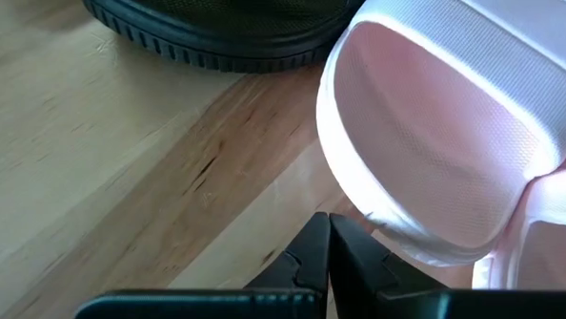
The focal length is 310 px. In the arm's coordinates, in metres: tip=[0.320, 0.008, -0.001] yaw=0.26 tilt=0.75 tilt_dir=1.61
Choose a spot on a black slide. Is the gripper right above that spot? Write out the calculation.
Black slide: pixel (227, 29)
Going straight down, the gripper lands at: (323, 235)
Gap right in the picture ≈ -0.043 m
Gap up in the picture ≈ 0.068 m
Picture right, in the arm's axes = (cos(yaw), sin(yaw)) = (cos(0.26), sin(0.26)) = (0.966, 0.257)
Picture up, in the arm's axes = (-sin(yaw), cos(yaw)) = (-0.257, 0.966)
Move = gap right · picture right + gap up · picture up = -0.043 · (0.966, 0.257) + 0.068 · (-0.257, 0.966) = (-0.059, 0.055) m
Target = tip + move = (0.320, 0.008) + (-0.059, 0.055) = (0.261, 0.063) m
Distance to move = √((-0.059)² + 0.055²) = 0.081 m
Lined up (within 0.02 m)? 0.081 ≥ 0.02, so no
